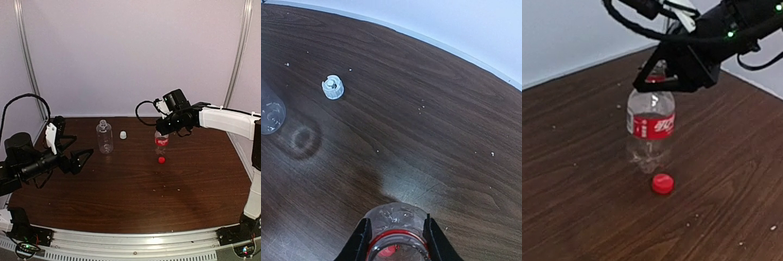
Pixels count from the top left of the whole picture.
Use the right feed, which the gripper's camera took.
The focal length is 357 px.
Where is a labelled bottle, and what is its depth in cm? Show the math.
Position in the image: (651, 125)
Opposite edges: (627, 130), (672, 132)
Size in the image = √((672 − 627)² + (132 − 130)²) = 45 px
Real size ≈ 5.7 cm
Distance = focal length × real size ÷ size in the image = 357 × 5.7 ÷ 45 = 45.2 cm
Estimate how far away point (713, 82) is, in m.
0.360
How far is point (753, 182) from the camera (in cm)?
52.7
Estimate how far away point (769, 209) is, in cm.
47.8
